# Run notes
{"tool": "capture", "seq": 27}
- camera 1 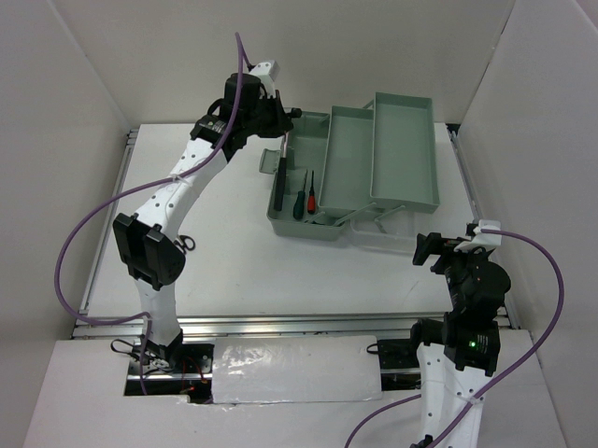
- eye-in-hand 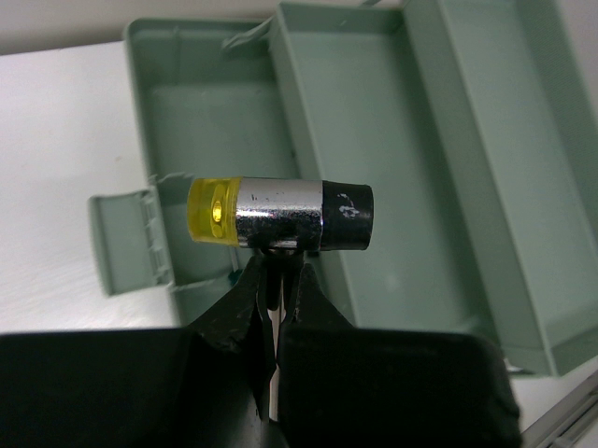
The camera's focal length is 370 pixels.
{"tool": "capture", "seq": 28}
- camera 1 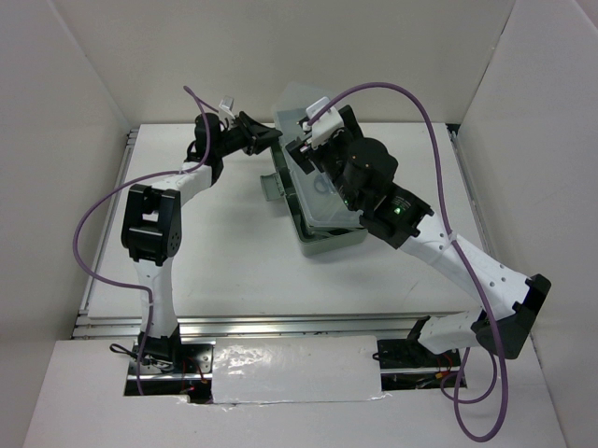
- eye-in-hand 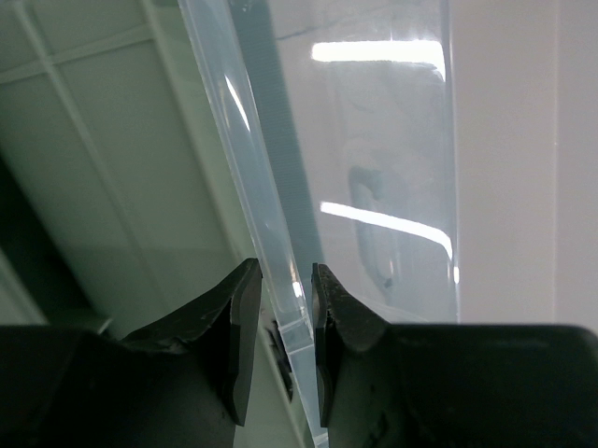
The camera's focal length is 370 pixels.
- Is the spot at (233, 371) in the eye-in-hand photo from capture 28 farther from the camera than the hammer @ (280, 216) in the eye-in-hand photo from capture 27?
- no
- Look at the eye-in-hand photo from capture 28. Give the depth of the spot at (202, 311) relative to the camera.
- around 9.0 centimetres
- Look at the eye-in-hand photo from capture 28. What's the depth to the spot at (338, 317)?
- around 8.7 centimetres
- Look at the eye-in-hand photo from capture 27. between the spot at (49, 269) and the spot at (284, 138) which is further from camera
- the spot at (284, 138)
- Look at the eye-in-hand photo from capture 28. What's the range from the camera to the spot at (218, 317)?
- around 8.6 centimetres
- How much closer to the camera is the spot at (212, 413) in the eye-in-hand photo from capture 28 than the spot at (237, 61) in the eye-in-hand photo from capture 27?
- 36.3 centimetres
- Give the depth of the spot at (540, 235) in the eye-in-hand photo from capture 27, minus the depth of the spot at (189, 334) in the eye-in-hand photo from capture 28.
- 29.1 centimetres
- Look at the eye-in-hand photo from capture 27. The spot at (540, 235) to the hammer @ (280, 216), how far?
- around 35.1 centimetres
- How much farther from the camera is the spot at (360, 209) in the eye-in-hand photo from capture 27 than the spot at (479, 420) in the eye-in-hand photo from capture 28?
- 8.9 centimetres
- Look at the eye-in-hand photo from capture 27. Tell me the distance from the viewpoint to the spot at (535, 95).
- around 39.9 centimetres
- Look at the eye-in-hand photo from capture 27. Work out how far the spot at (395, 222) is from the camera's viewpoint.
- around 38.0 centimetres
